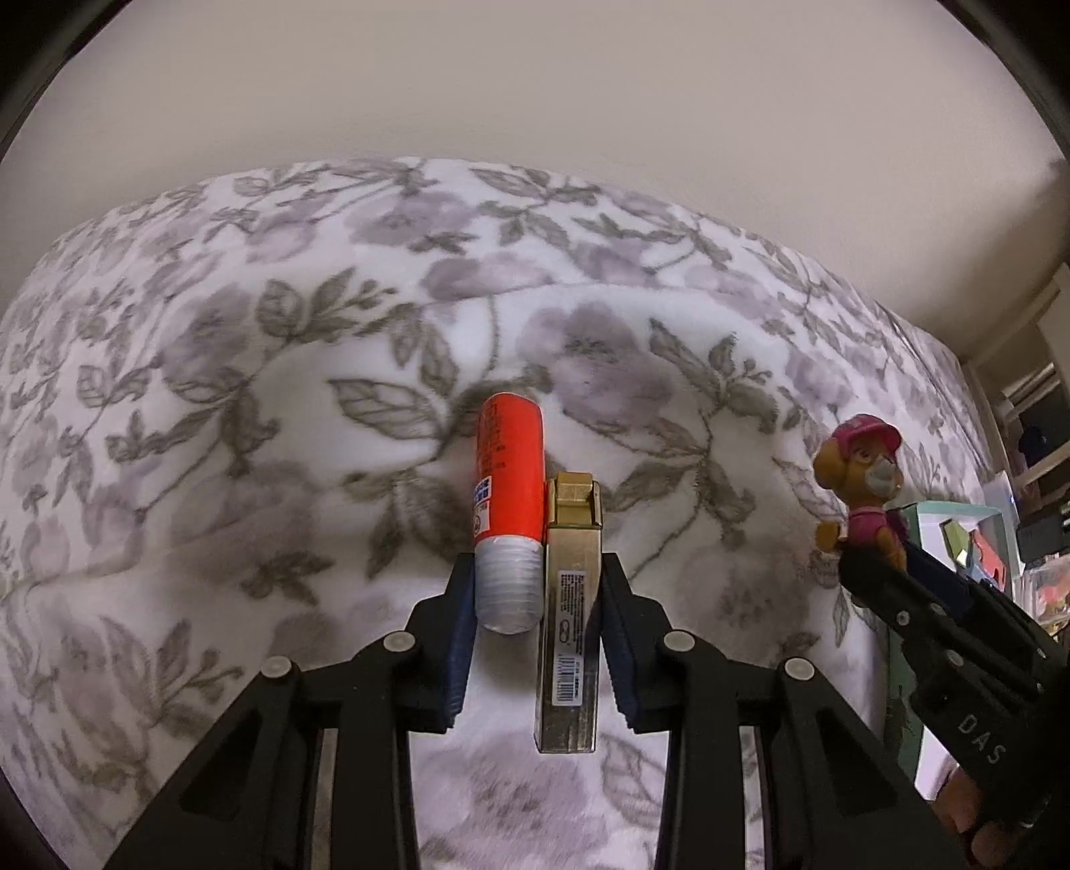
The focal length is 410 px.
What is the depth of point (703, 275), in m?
0.229
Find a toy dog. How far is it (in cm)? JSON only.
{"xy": [856, 466], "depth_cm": 12.3}
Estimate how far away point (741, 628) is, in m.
0.145
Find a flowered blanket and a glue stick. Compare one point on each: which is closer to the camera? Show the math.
Flowered blanket: pixel (251, 373), depth ≈ 15.4 cm
Glue stick: pixel (510, 490), depth ≈ 11.3 cm
Comparison: 11.3 < 15.4
Closer to the camera: glue stick
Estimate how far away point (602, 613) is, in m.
0.103
